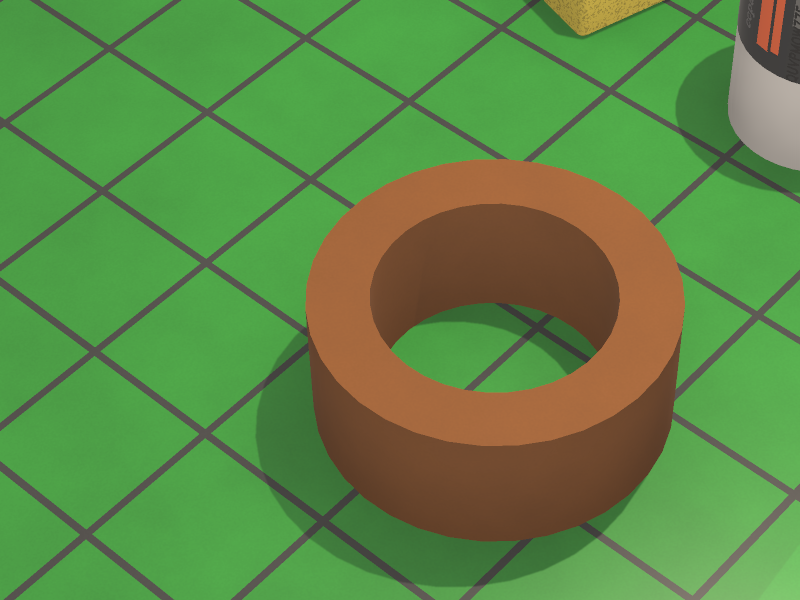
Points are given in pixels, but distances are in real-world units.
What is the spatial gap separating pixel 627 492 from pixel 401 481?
72mm

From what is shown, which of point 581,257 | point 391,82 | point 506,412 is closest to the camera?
point 506,412

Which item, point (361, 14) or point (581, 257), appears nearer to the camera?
point (581, 257)

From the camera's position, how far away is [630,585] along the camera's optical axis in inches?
26.37

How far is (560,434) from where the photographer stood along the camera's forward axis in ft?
2.12

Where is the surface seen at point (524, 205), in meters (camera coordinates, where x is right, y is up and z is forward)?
(0.039, 0.030, 0.706)

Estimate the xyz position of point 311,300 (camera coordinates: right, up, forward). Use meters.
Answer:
(-0.027, 0.000, 0.683)

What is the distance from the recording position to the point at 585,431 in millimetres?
649

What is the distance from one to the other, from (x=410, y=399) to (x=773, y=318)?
145 mm

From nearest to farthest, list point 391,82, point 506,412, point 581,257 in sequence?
point 506,412, point 581,257, point 391,82

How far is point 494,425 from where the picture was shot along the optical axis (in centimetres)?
65.0

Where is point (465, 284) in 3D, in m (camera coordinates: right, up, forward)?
(0.021, 0.005, 0.735)

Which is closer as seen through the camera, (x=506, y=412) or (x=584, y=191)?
(x=506, y=412)

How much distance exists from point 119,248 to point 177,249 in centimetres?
2.0

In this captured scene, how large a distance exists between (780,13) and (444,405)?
0.607 ft

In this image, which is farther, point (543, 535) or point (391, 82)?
point (391, 82)

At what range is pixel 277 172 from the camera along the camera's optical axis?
78.5 cm

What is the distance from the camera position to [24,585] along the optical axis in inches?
26.57

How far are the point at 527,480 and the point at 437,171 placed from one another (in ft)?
0.37

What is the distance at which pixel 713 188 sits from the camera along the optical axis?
30.52 inches

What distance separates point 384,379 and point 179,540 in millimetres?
83

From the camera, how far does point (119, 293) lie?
750mm

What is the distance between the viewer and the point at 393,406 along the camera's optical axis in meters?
0.66
